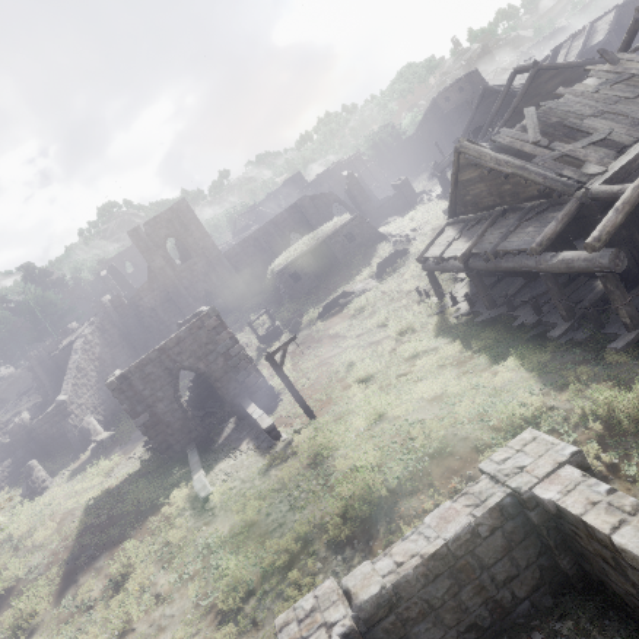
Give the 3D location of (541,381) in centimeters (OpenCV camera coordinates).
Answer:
(619, 173, 1366)

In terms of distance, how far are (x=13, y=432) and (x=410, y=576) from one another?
3459 cm

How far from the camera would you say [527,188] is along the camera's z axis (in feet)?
56.6

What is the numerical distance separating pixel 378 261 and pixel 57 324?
34861mm

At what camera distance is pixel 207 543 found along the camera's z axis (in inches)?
562

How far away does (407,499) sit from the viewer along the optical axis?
12.1 metres

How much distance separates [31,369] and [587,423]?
46.2 meters

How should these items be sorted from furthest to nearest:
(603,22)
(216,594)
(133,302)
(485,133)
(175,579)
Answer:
(603,22), (133,302), (485,133), (175,579), (216,594)

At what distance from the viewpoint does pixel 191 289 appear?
41.4 m

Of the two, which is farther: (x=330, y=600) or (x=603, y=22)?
(x=603, y=22)

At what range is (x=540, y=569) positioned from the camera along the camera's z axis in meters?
8.52

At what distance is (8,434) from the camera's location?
36022 mm

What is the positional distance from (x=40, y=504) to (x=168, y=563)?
1386 cm

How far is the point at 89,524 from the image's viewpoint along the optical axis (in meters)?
18.6

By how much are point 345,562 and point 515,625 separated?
415 centimetres

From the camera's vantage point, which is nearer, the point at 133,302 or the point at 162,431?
the point at 162,431

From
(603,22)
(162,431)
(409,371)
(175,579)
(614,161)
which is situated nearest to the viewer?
(175,579)

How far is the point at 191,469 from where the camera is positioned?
18.3m

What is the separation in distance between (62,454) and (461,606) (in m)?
32.1

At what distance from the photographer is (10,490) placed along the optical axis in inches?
1165

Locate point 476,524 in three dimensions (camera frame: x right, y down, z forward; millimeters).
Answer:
(2601, 3438, 8128)

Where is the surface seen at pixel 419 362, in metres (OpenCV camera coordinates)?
(3.95, 1.71, 19.18)

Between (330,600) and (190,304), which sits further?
(190,304)
